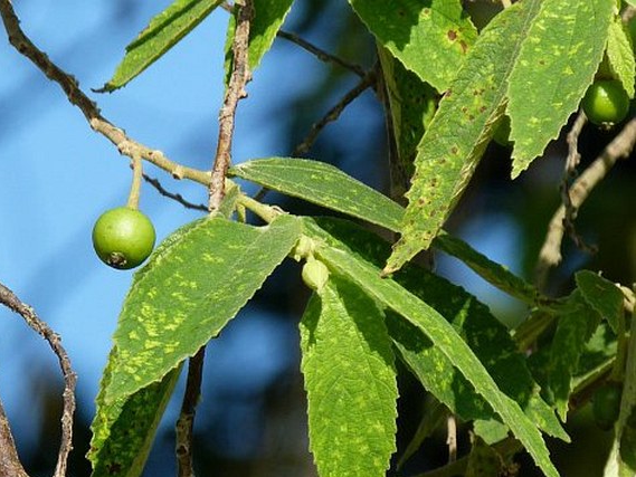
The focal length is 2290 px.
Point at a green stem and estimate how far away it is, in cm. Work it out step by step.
Location: (135, 181)
Opposite edges: (133, 208), (138, 152)
Size in the image = √((138 - 133)² + (208 - 152)²) = 56 px
True size ≈ 1.1 cm
Depth = focal length · true size / size in the image = 2290 · 1.1 / 56 = 45.0 cm
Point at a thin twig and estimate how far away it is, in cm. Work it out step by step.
Location: (570, 178)
Opposite edges: (577, 246), (579, 113)
Size in the image = √((579 - 577)² + (246 - 113)²) = 133 px
True size ≈ 3.2 cm
Depth = focal length · true size / size in the image = 2290 · 3.2 / 133 = 55.1 cm
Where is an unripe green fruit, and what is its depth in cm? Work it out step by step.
Location: (123, 237)
Opposite edges: (96, 221), (150, 253)
Size in the image = √((150 - 96)² + (253 - 221)²) = 63 px
True size ≈ 1.2 cm
Depth = focal length · true size / size in the image = 2290 · 1.2 / 63 = 43.6 cm
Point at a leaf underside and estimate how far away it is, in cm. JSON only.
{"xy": [348, 401], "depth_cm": 39.2}
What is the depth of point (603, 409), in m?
0.500
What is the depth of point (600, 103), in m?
0.473
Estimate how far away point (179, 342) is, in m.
0.377
